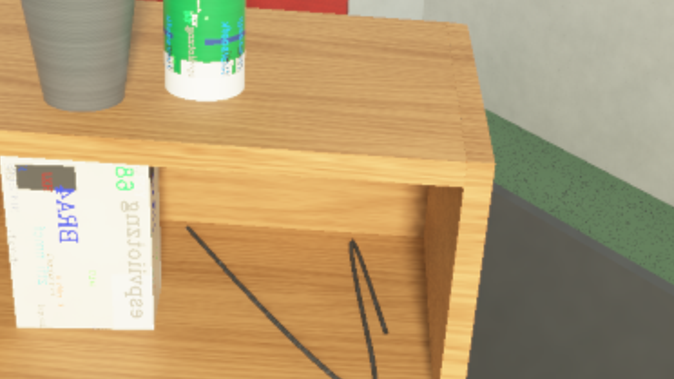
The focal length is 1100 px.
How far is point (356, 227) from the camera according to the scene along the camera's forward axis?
36.98 inches

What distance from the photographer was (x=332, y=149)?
640 millimetres

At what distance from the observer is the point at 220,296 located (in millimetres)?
843

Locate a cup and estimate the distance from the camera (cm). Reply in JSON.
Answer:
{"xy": [78, 29], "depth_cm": 63.6}

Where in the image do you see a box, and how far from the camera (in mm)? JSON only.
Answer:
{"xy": [82, 243], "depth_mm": 764}

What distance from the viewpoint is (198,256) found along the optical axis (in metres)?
0.89
